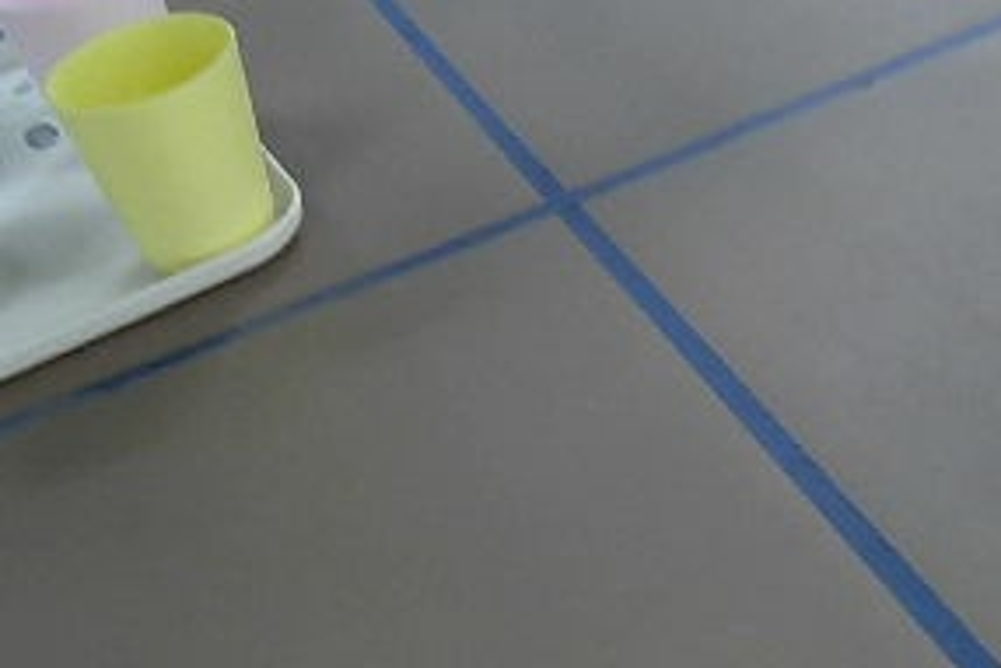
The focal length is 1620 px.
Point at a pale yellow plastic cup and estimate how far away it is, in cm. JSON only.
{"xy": [152, 99], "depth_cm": 59.9}
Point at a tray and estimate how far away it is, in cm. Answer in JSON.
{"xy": [26, 264], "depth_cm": 69.9}
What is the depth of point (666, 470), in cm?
51.6
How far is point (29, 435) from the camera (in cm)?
60.3
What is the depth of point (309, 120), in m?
0.75
